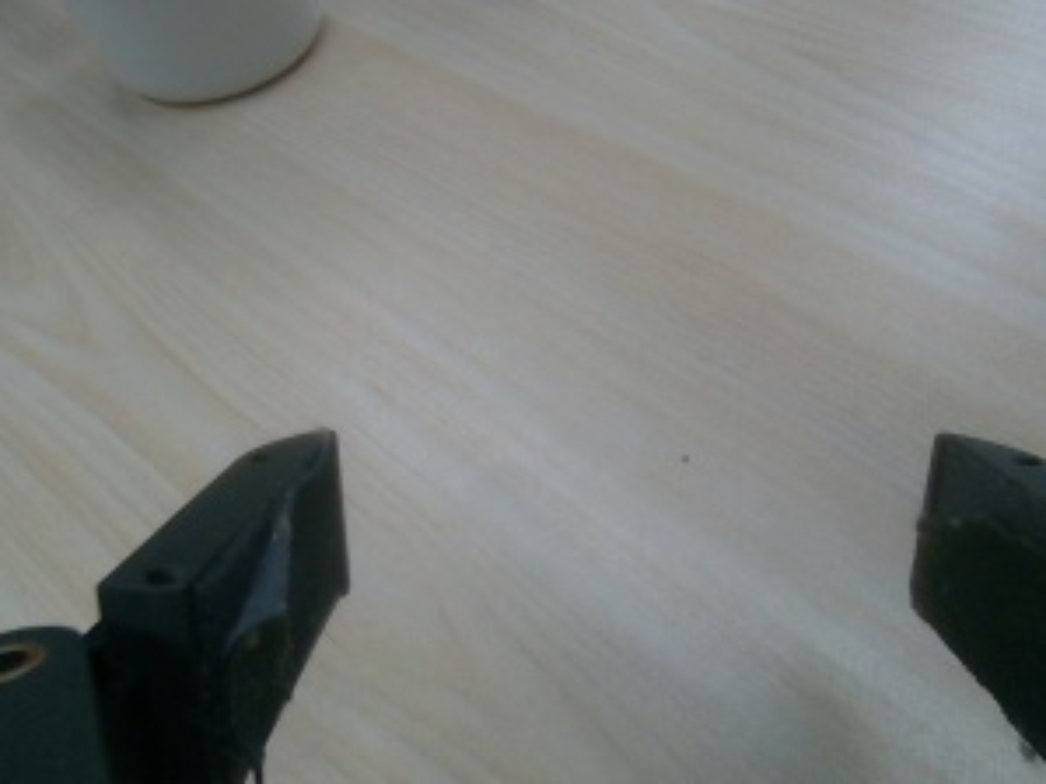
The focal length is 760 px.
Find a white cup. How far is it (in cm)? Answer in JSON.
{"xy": [190, 50], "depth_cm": 21.9}
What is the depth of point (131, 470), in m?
0.165
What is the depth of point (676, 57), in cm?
22.1
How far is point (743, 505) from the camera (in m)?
0.147
